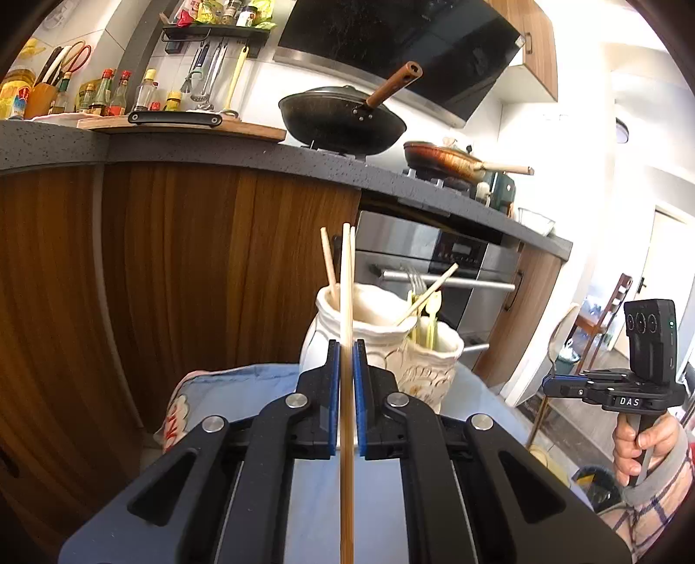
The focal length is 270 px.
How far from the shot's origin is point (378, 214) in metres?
0.49

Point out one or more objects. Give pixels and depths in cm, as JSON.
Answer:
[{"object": "tabletop", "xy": [243, 391], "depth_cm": 26.9}, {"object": "wooden chopstick", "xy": [346, 326], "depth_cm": 12.9}]

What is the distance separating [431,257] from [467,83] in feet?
2.94

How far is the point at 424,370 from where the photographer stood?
23.8 centimetres

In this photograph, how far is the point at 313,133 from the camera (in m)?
0.58

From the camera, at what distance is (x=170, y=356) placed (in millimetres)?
440

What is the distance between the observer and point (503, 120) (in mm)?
1110

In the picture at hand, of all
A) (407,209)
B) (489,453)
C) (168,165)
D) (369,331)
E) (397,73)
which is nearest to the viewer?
(489,453)

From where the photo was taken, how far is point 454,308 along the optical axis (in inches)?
27.00

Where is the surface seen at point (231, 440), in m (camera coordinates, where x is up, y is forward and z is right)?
(-0.047, 0.065, -0.034)

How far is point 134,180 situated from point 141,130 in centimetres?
9.1

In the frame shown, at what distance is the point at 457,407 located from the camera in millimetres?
325

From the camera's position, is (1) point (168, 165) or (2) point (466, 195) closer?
(1) point (168, 165)

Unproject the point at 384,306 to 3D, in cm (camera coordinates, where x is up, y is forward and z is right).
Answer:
(-2.1, 24.6, 3.7)

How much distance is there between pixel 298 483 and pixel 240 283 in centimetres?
34.3

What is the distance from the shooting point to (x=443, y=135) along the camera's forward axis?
1062 millimetres

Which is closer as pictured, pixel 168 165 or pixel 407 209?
pixel 168 165

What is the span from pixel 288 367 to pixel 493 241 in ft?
2.19
